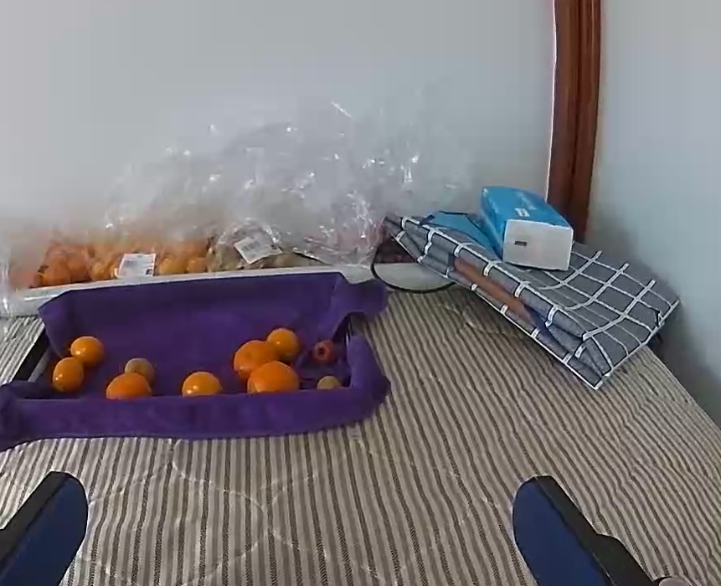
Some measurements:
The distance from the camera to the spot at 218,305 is 22.2 in.
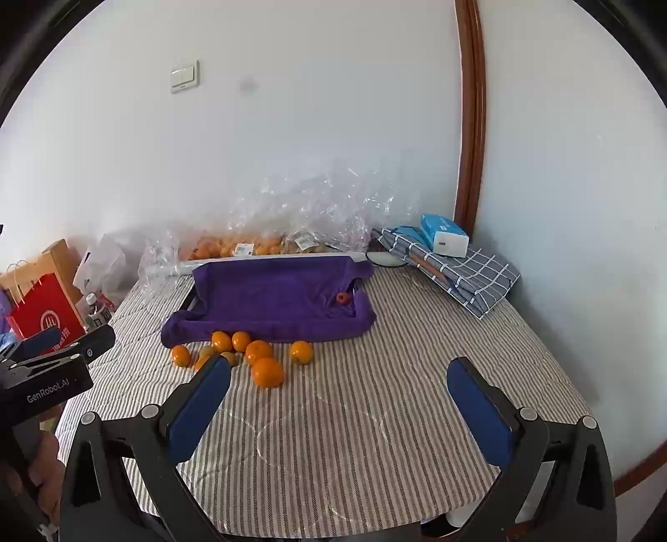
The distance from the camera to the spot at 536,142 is 15.2 in.
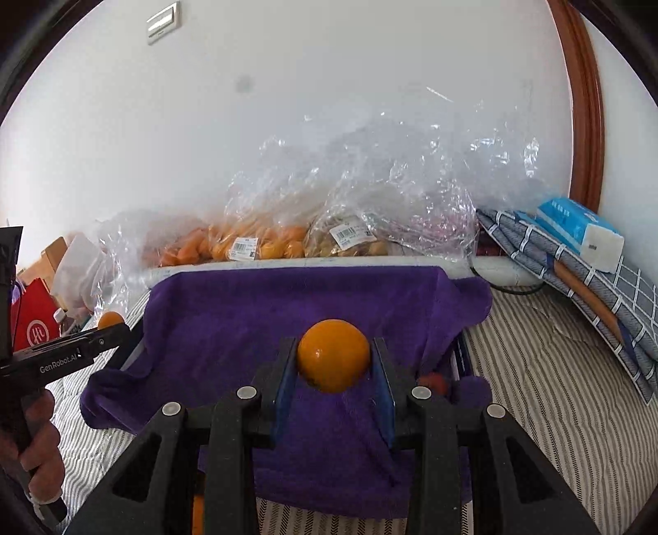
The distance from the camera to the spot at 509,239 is 9.4 in.
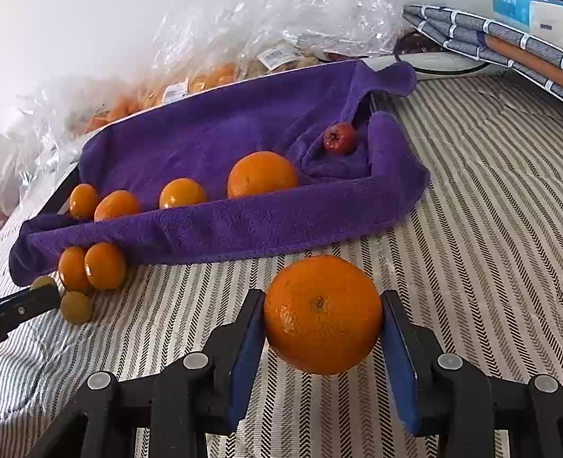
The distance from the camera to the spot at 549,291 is 4.7 in.
